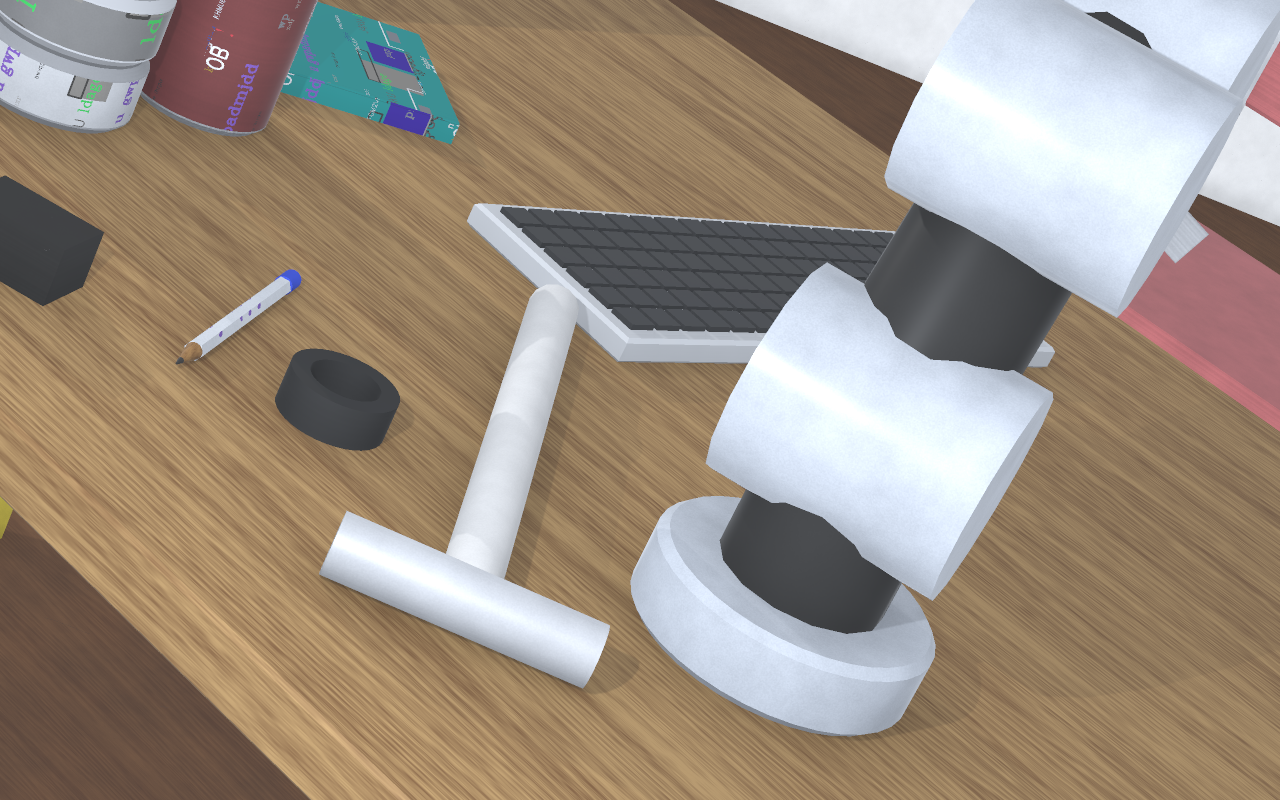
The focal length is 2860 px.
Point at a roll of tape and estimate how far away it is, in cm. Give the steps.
Position in the image: (337, 399)
Opposite edges: (284, 376), (390, 422)
Size in the image = √((390 − 284)² + (422 − 376)²) = 116 px
Real size ≈ 4.8 cm
Depth = focal length × real size ÷ size in the image = 2860 × 4.8 ÷ 116 = 118.3 cm
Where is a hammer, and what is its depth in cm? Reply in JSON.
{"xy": [487, 525], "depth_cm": 112.8}
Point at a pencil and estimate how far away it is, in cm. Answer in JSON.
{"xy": [240, 316], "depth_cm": 123.8}
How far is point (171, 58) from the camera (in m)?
1.409
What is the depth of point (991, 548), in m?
1.390
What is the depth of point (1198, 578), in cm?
147.0
